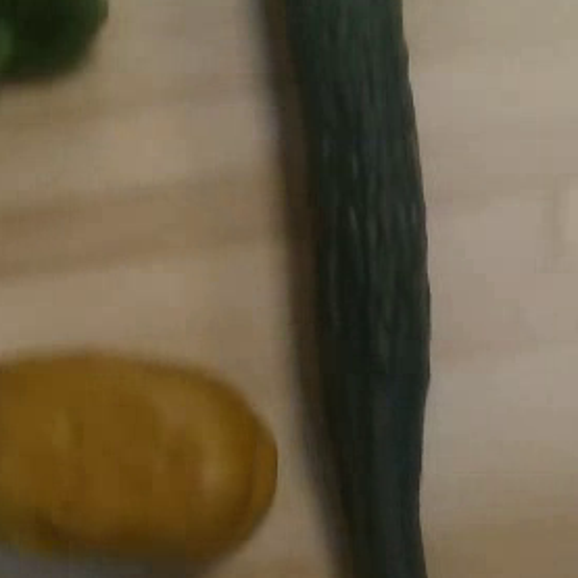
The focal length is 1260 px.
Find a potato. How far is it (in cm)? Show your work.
Location: (111, 460)
Opposite edges: (101, 559), (123, 354)
Apparent size = sqrt((123 - 101)^2 + (559 - 354)^2) = 206 px
True size ≈ 5.8 cm
Depth = focal length * true size / apparent size = 1260 * 5.8 / 206 = 35.5 cm
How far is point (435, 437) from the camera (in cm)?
38.2
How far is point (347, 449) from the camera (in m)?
0.366
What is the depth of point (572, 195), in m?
0.394
